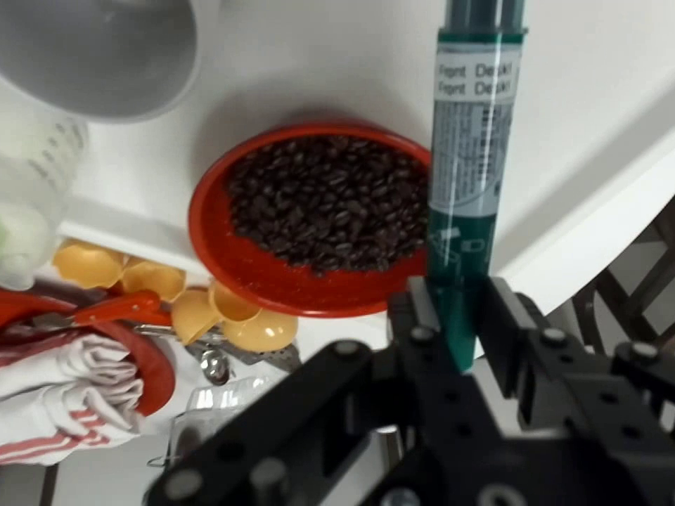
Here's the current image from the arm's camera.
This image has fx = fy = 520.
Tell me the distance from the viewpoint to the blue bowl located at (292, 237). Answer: Not in the image.
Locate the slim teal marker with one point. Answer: (471, 154)
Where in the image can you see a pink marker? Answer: Not in the image.
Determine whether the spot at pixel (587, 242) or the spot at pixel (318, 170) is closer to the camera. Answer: The spot at pixel (318, 170).
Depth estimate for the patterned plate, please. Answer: Can't see any patterned plate.
